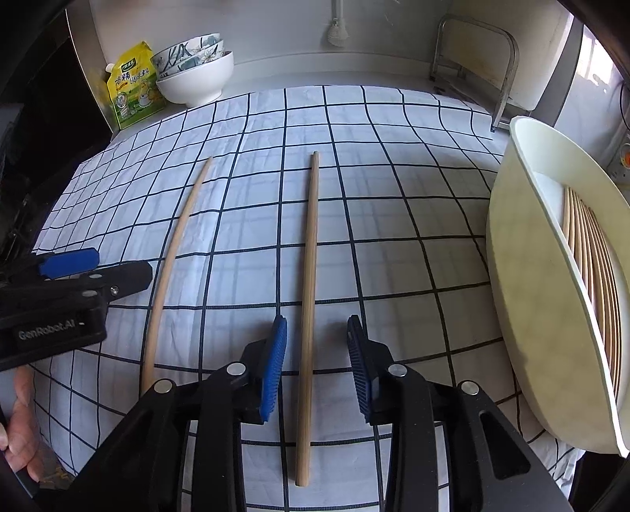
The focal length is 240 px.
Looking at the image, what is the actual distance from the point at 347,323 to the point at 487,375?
0.304 feet

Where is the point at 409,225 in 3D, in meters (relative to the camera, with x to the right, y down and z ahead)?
(0.065, -0.031, 0.159)

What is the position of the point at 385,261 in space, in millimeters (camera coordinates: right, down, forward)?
(43, -5, 146)

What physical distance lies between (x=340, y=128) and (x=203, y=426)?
0.260 m

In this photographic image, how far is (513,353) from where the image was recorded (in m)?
0.096

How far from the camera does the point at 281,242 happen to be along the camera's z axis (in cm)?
15.6

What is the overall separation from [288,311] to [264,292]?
0.019 metres

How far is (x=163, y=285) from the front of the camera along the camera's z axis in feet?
0.463

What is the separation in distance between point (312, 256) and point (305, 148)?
0.390ft

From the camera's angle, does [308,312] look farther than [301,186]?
No

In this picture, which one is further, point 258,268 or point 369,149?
point 369,149

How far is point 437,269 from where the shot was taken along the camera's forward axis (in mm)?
141

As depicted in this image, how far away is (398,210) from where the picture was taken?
0.165 meters

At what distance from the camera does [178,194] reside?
18.7 cm

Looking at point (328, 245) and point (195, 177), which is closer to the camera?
point (328, 245)

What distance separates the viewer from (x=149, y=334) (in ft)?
0.407

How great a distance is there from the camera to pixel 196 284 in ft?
0.472
